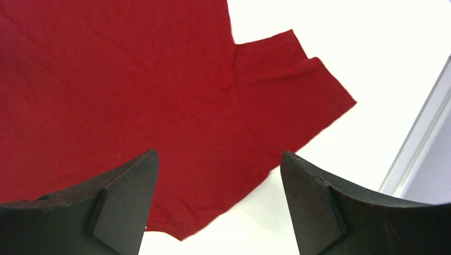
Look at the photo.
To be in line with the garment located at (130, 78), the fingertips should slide 14.5cm to the left.
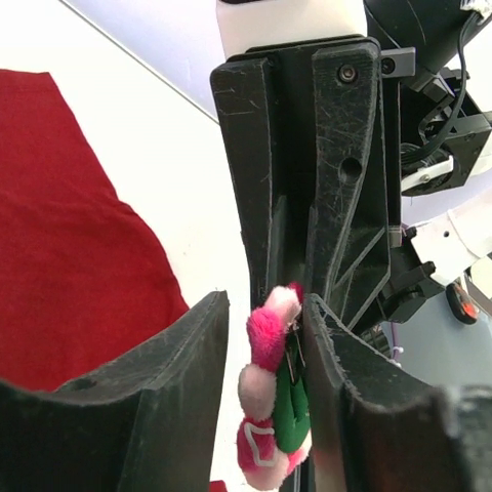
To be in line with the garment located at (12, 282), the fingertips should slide 19.4cm to the left.
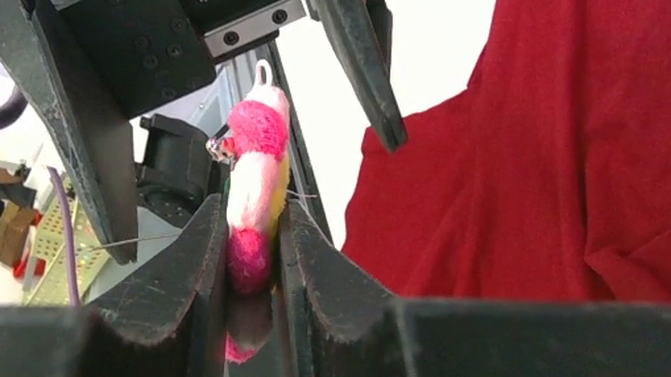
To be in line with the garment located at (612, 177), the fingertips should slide 18.1cm to the right.
